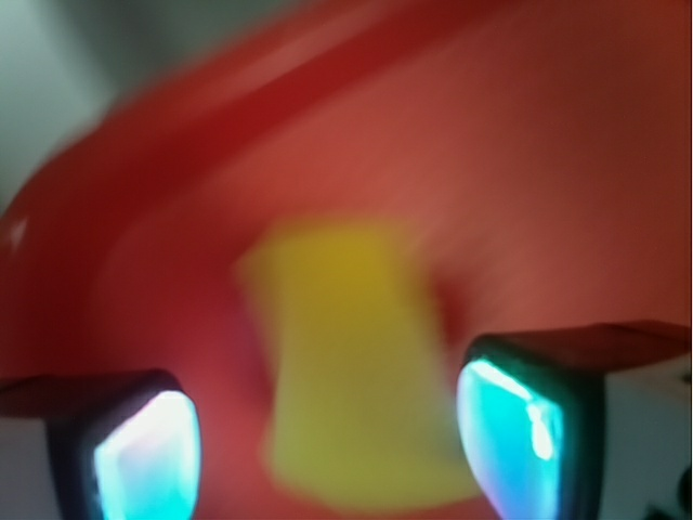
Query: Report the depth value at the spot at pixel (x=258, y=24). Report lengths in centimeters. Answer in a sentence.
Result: The range from the camera to the spot at pixel (x=258, y=24) is 8.7 centimeters.
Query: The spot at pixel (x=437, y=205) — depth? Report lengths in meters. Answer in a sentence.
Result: Measured from the camera, the spot at pixel (x=437, y=205) is 0.093 meters away.
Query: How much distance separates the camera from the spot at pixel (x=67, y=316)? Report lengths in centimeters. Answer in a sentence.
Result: The z-distance from the camera to the spot at pixel (x=67, y=316) is 8.7 centimeters.
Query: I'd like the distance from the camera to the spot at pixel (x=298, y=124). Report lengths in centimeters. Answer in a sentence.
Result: The distance from the camera to the spot at pixel (x=298, y=124) is 8.9 centimeters.
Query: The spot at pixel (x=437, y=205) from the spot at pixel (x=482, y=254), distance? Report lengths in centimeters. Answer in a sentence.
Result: From the spot at pixel (x=437, y=205) to the spot at pixel (x=482, y=254) it is 1.8 centimeters.
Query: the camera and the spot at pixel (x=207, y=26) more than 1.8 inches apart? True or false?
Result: True
